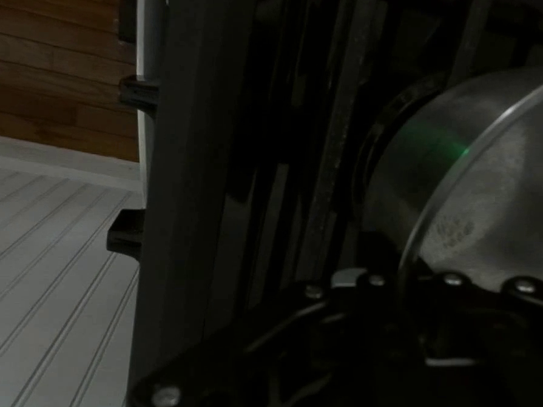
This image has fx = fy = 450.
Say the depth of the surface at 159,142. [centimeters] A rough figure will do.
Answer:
20 centimeters
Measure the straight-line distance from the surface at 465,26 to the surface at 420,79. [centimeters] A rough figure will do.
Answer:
3 centimeters
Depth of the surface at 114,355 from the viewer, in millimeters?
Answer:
492 millimeters
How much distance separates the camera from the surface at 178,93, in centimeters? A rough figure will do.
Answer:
19 centimeters
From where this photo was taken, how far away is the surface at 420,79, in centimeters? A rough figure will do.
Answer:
20 centimeters
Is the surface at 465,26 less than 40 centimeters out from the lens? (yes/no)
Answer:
Yes
